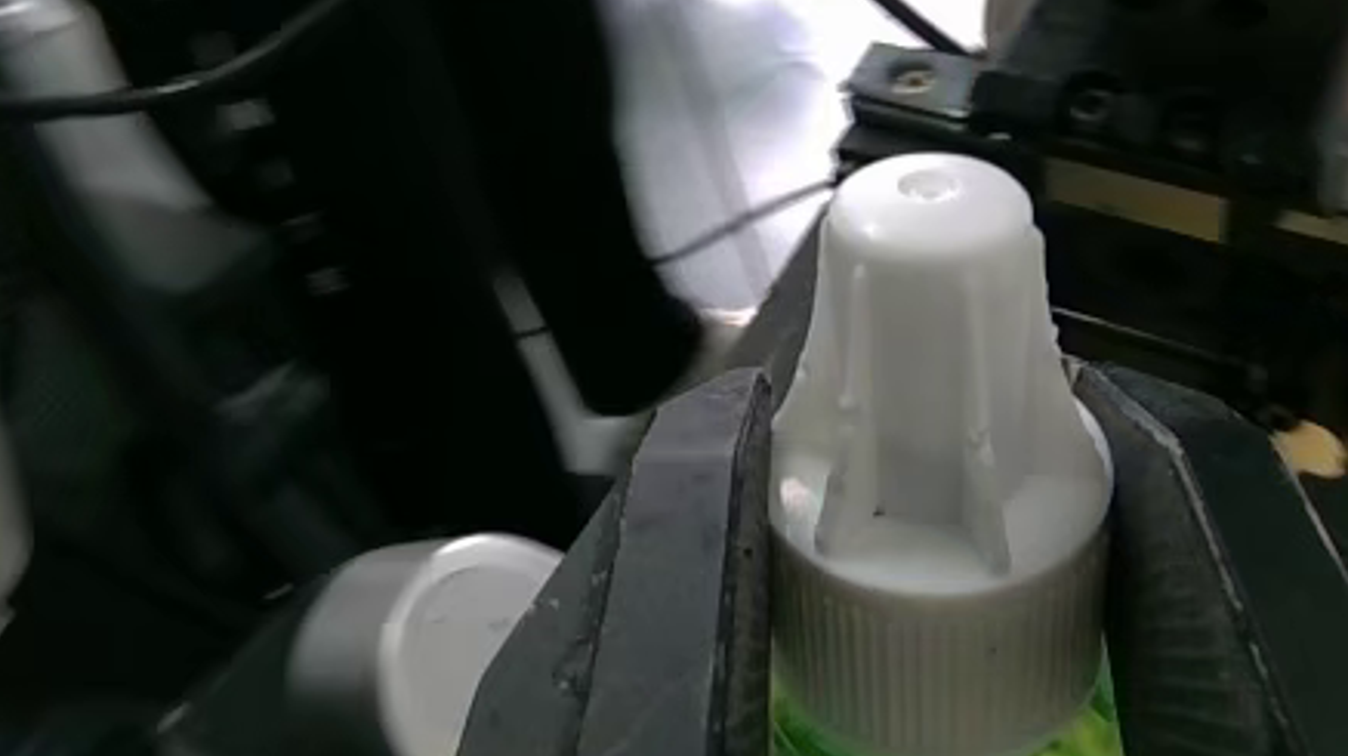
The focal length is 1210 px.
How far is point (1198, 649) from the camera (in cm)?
6.9
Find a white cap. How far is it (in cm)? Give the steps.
Location: (942, 464)
Opposite edges: (774, 457), (1110, 471)
Size in pixels = √((1110 - 774)² + (471 - 457)²) = 336 px
Real size ≈ 2.4 cm
Distance = focal length × real size / size in pixels = 1210 × 2.4 / 336 = 8.6 cm
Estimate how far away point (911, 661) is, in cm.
8.1
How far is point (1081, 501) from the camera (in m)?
0.082
